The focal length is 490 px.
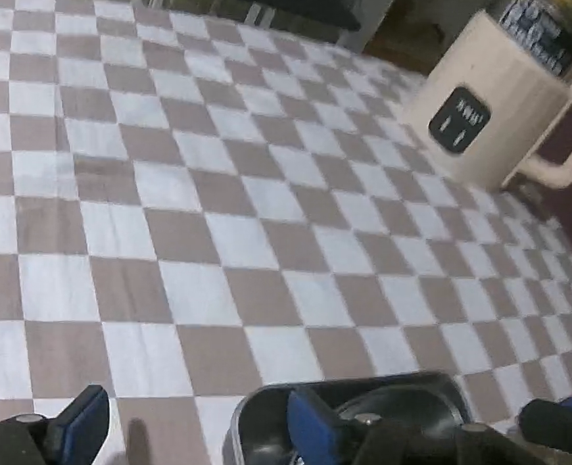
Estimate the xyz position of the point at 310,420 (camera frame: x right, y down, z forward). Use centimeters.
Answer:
(0.7, 4.6, 11.6)

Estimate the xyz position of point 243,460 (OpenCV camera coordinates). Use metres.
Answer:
(-0.014, 0.083, 0.166)

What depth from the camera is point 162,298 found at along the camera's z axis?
0.25 metres

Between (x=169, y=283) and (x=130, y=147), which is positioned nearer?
(x=169, y=283)

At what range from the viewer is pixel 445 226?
423 millimetres

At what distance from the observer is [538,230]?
1.722ft

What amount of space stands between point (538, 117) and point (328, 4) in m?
1.55

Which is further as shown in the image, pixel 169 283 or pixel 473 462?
pixel 169 283

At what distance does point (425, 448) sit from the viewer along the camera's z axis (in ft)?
0.30

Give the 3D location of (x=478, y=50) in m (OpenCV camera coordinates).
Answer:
(0.195, -0.180, 0.438)

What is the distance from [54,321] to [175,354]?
62 millimetres

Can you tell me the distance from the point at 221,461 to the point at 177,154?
203 mm

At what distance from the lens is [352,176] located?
403 mm

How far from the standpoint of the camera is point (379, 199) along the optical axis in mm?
399

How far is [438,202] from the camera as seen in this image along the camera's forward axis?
0.44m

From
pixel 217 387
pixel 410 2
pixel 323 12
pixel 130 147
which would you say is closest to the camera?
pixel 217 387

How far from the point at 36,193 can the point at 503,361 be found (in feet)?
1.14

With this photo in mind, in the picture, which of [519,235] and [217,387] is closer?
[217,387]

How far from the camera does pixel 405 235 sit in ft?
1.26

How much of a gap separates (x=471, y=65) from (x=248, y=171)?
26.8 centimetres

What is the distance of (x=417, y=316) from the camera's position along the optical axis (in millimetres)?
331

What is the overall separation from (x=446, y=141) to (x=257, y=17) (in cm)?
133.7

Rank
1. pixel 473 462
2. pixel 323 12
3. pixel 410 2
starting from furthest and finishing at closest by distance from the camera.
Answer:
pixel 410 2 → pixel 323 12 → pixel 473 462
